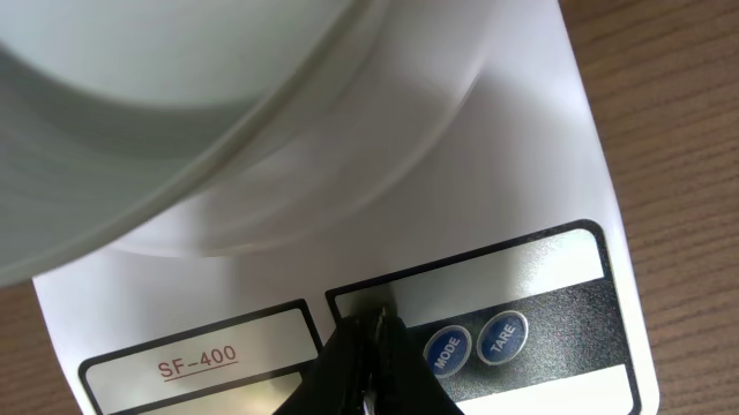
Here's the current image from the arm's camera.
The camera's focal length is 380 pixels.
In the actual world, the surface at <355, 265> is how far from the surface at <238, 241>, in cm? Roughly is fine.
Around 3 centimetres
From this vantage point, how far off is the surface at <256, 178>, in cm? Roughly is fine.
Around 9 centimetres
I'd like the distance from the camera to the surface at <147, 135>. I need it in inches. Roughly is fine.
Around 3 inches
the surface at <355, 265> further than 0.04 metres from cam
Yes
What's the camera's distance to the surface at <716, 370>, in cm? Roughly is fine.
Around 11 centimetres
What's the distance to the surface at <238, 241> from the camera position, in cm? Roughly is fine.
Around 9 centimetres
